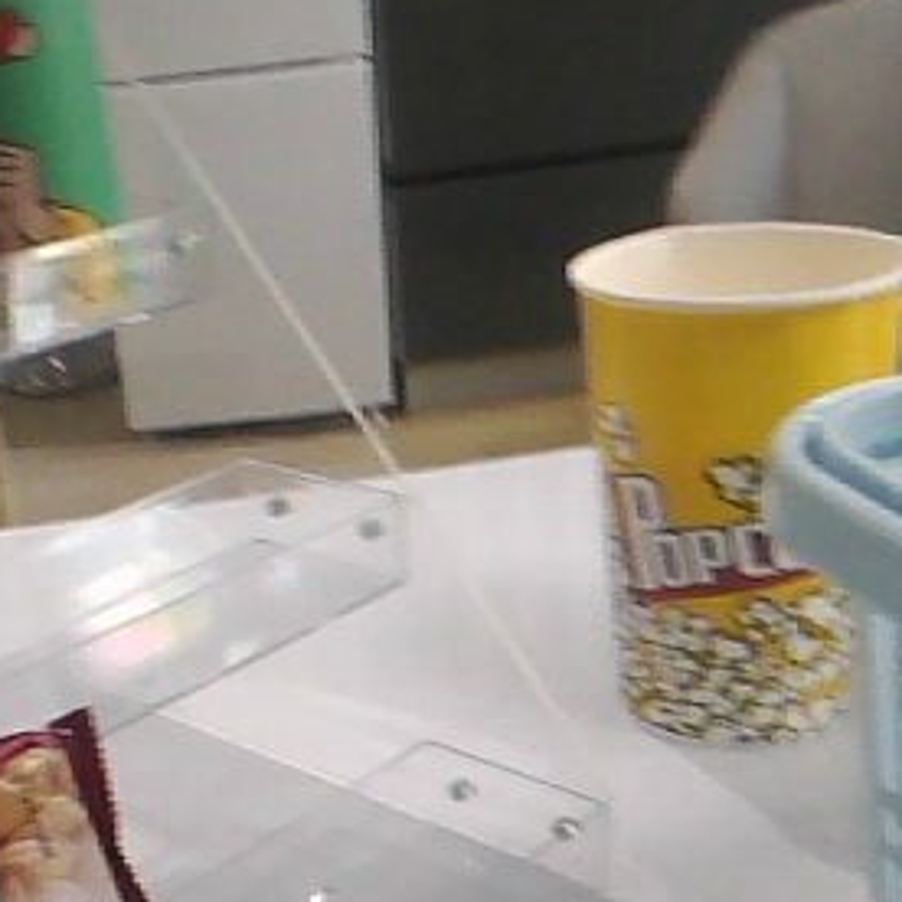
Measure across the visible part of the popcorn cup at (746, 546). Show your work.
Real size ≈ 19.9 cm
Edges: (746, 223), (746, 740)
Apparent size = 740 − 223 = 517 px
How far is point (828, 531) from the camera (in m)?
0.35
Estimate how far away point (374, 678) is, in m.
0.72
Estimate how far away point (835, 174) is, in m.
1.68
